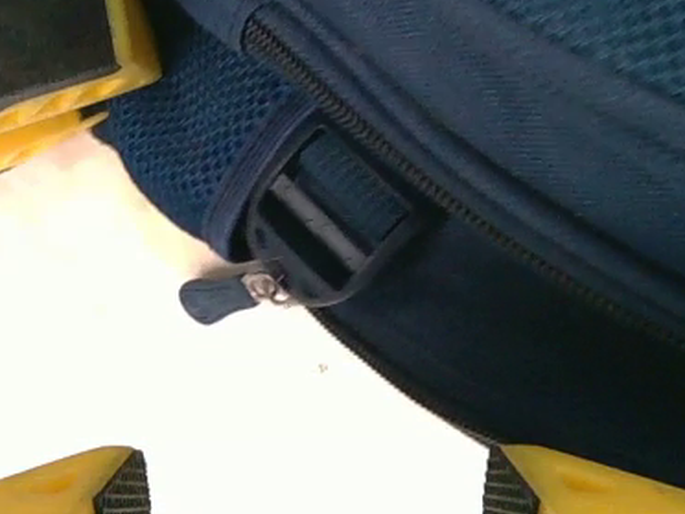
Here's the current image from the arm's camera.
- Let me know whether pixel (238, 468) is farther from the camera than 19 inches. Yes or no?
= no
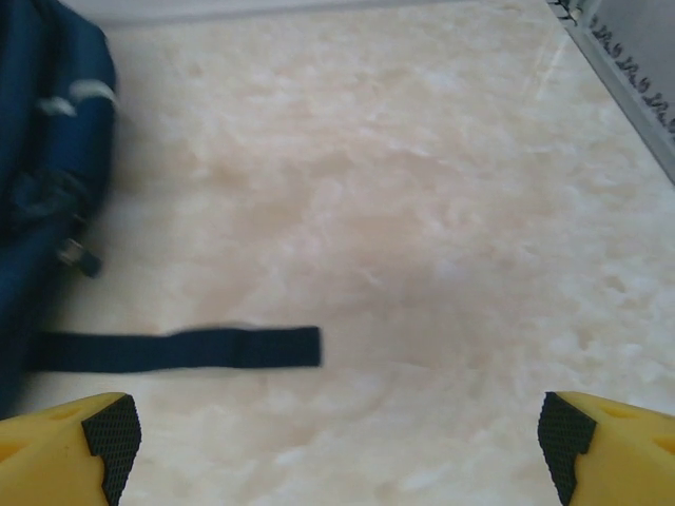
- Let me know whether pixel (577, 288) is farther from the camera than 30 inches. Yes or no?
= no
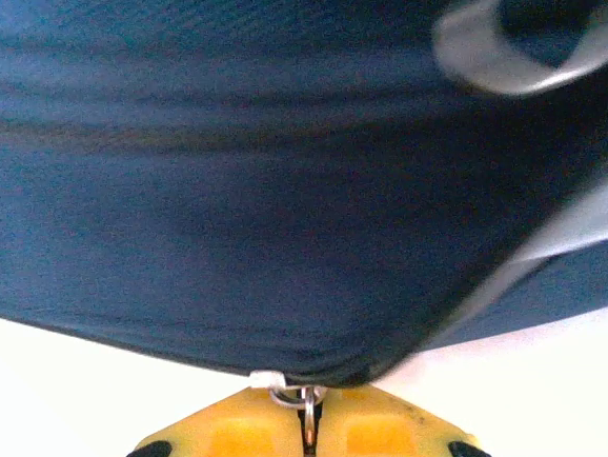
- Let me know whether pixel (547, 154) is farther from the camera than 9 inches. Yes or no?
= no
